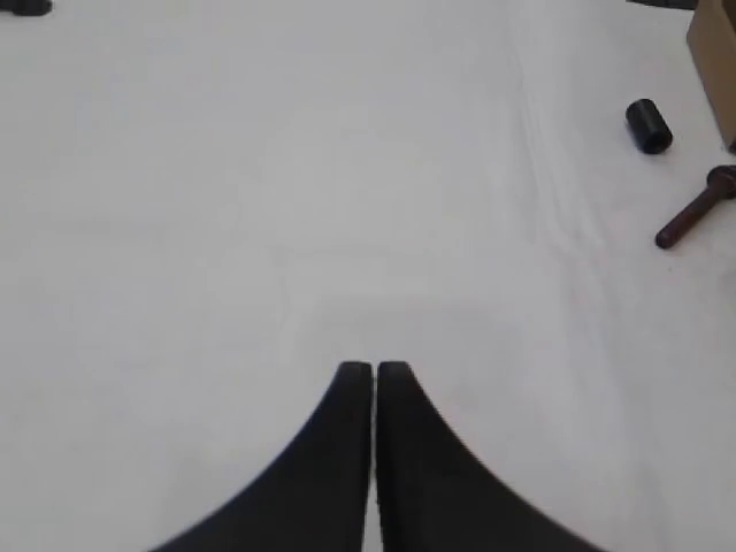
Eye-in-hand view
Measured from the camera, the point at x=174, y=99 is 35.7 cm away.
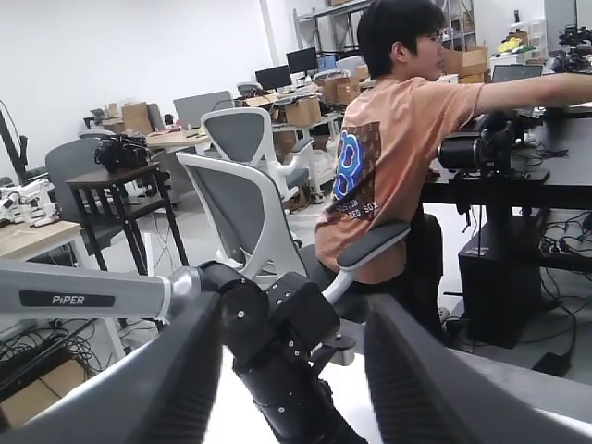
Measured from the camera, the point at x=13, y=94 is 392.9 cm away.
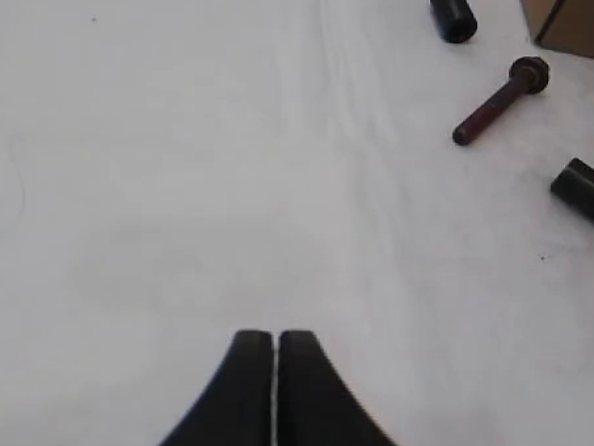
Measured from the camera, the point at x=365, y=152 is 28.7 cm away.
